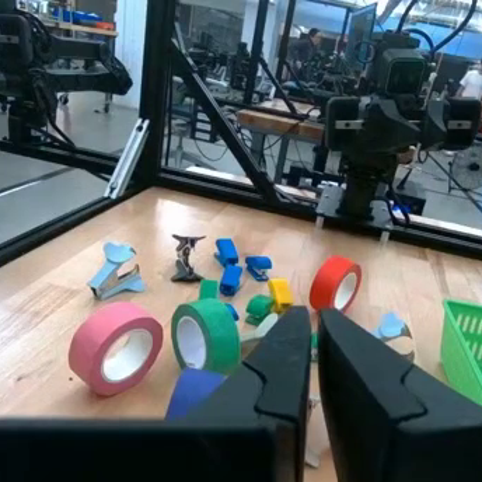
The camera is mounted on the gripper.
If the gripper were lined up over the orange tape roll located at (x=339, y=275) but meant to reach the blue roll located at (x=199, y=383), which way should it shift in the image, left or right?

left

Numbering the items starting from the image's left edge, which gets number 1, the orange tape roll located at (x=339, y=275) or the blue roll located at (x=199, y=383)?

the blue roll

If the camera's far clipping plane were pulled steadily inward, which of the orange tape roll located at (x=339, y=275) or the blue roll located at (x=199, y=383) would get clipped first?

the orange tape roll

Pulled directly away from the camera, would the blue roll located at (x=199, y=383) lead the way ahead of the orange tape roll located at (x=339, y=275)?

no

